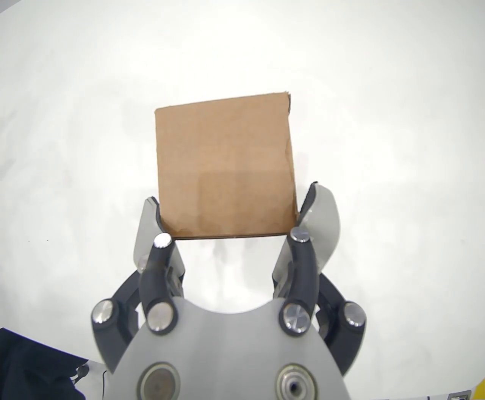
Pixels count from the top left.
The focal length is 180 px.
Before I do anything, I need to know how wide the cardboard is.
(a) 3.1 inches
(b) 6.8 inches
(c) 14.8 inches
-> (a)
